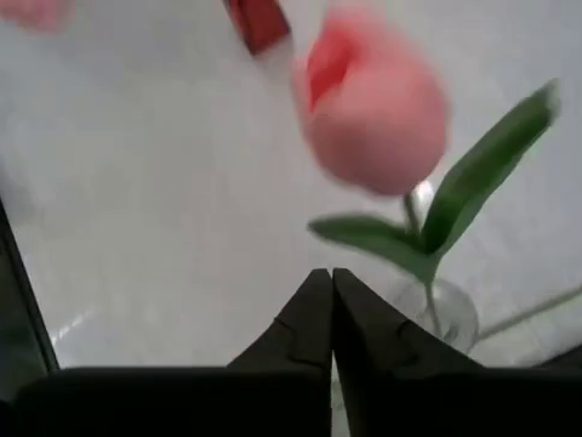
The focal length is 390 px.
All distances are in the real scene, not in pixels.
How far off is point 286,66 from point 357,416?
403 mm

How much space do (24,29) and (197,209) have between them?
33.5cm

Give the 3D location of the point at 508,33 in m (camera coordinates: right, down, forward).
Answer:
(0.217, -0.184, 0.386)

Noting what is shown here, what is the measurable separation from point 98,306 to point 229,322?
152 mm

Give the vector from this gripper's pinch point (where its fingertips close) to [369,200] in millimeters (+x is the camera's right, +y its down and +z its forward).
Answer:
(67, -36, 283)

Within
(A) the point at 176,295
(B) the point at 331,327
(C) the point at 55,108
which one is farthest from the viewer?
(C) the point at 55,108

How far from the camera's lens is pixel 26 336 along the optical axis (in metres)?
0.451

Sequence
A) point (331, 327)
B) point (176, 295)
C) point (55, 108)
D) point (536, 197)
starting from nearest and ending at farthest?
point (331, 327) < point (536, 197) < point (176, 295) < point (55, 108)

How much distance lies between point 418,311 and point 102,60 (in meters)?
0.454

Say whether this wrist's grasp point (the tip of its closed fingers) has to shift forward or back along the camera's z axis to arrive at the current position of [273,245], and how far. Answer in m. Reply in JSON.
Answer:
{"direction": "forward", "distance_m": 0.295}

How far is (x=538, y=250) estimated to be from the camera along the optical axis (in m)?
0.359

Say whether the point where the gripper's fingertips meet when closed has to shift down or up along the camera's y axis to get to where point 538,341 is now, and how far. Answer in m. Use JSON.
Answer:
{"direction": "down", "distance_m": 0.093}

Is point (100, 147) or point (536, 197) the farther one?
point (100, 147)

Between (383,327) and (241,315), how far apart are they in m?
0.347

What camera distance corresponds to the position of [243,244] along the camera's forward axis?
410 millimetres

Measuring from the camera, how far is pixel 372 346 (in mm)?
65

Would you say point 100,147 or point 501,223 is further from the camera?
point 100,147

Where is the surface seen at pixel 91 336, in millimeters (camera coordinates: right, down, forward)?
(-219, 130, 428)

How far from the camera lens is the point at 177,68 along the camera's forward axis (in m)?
0.447

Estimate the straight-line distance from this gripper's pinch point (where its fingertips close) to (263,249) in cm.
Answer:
29.9

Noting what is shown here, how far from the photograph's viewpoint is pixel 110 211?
1.448ft

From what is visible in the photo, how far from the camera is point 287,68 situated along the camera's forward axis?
0.423 meters

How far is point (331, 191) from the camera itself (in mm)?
400

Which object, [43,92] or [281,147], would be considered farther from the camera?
[43,92]

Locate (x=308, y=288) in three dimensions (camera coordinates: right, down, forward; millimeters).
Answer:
(4, 16, 90)

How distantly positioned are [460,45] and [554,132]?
125 millimetres

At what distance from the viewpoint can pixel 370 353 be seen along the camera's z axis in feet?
0.212
